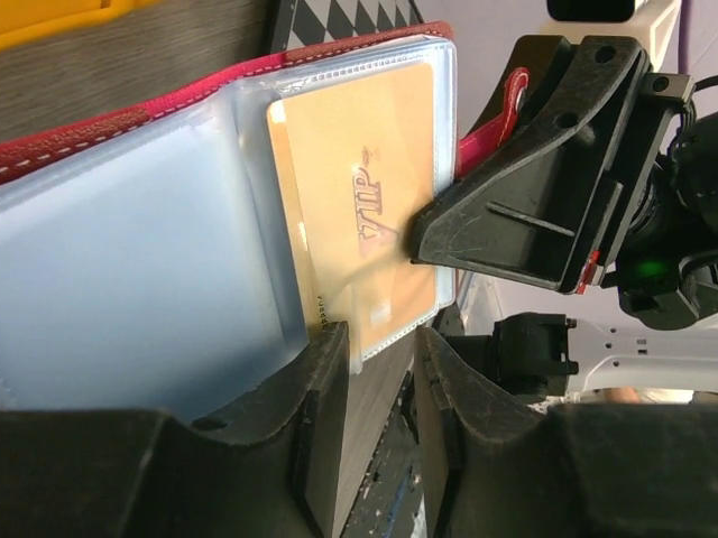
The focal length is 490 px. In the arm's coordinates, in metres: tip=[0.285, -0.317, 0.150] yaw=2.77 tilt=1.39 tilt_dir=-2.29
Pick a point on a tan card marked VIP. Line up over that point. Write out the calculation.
Tan card marked VIP: pixel (360, 191)
Spot straight below the gripper: (370, 330)
Gap right in the image ≈ -0.028 m
Gap up in the image ≈ 0.032 m
Image right, in the arm's axes = (cos(yaw), sin(yaw)) = (cos(2.77), sin(2.77)) = (-0.932, 0.363)
Image up, in the arm's axes = (-sin(yaw), cos(yaw)) = (-0.363, -0.932)
Move = gap right × image right + gap up × image up = -0.028 × (-0.932, 0.363) + 0.032 × (-0.363, -0.932) = (0.014, -0.040) m
Goal = tip + move = (0.285, -0.317) + (0.014, -0.040) = (0.299, -0.357) m
Length of the move = √(0.014² + (-0.040)²) = 0.042 m
Already lined up (within 0.02 m)? 0.042 ≥ 0.02, so no
